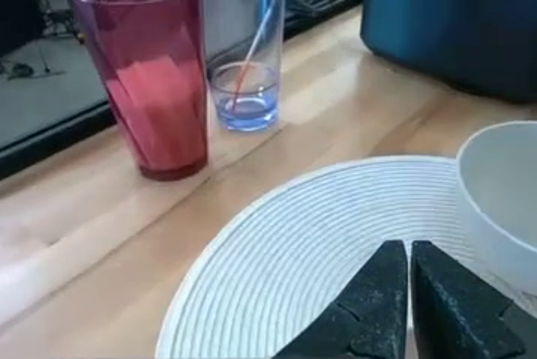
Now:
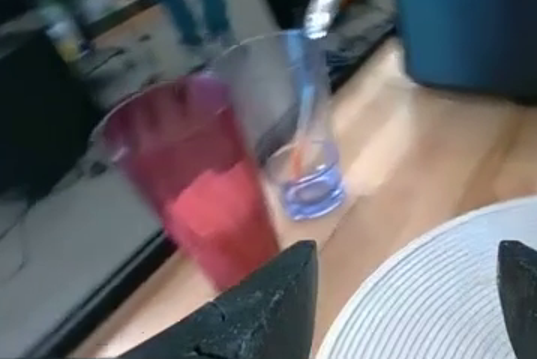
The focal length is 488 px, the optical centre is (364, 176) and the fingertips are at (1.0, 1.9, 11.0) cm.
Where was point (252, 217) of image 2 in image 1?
[191, 104]
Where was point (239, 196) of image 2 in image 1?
[185, 79]
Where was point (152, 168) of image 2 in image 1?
[113, 22]
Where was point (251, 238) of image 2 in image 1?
[185, 124]
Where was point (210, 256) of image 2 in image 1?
[144, 128]
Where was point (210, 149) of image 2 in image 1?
[171, 29]
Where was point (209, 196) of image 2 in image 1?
[158, 71]
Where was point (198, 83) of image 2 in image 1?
out of view
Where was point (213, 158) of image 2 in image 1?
[172, 41]
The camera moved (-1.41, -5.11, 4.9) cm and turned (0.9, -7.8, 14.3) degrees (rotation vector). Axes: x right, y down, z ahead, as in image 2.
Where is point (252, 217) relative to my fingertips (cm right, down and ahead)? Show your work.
In image 1: (191, 104)
Lens distortion: small
Corrected for the turn = (191, 104) rotated by (-0.9, 7.8, -14.3) degrees = (252, 149)
Parallax in y = 149 - 217 = -68 px
Pixels from centre = 149 - 176 = -27 px
Depth = (focal length * move down - pixels from centre * move ahead) / parallax = (488 * (-5.11) - (-27) * 4.9) / (-68) = (-2493.68 - (-132.3)) / (-68) = -2361.38 / (-68) = 34.7 cm
Right of the camera = (x - centre x) * depth / focal length = (252 - 364) * 34.7 / 488 = -8.0 cm
Down from the camera = (y - centre y) * depth / focal length = (217 - 176) * 34.7 / 488 = 2.9 cm
Offset = (right, down, depth) - fingertips = (-8.0, 2.9, 34.7) - (1.0, 1.9, 11.0) = (-9.0, 1.0, 23.7) cm
Would closing now pinch that exact spot? no
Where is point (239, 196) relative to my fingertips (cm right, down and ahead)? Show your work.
In image 1: (185, 79)
Lens distortion: small
Corrected for the turn = (185, 79) rotated by (-0.9, 7.8, -14.3) degrees = (241, 128)
Parallax in y = 128 - 196 = -68 px
Pixels from centre = 128 - 176 = -48 px
Depth = (focal length * move down - pixels from centre * move ahead) / parallax = (488 * (-5.11) - (-48) * 4.9) / (-68) = (-2493.68 - (-235.2)) / (-68) = -2258.48 / (-68) = 33.2 cm
Right of the camera = (x - centre x) * depth / focal length = (239 - 364) * 33.2 / 488 = -8.5 cm
Down from the camera = (y - centre y) * depth / focal length = (196 - 176) * 33.2 / 488 = 1.4 cm
Offset = (right, down, depth) - fingertips = (-8.5, 1.4, 33.2) - (1.0, 1.9, 11.0) = (-9.5, -0.5, 22.2) cm
Would closing now pinch that exact spot? no
